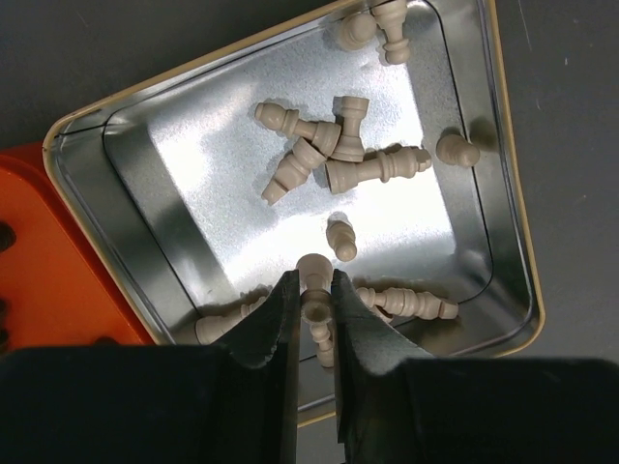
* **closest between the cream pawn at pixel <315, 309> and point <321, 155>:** The cream pawn at pixel <315, 309>.
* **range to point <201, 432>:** 1.4 inches.
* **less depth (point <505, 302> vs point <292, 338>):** Point <292, 338>.
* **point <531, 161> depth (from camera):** 8.6 inches.
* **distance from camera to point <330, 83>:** 7.5 inches.
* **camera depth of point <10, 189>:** 7.8 inches.
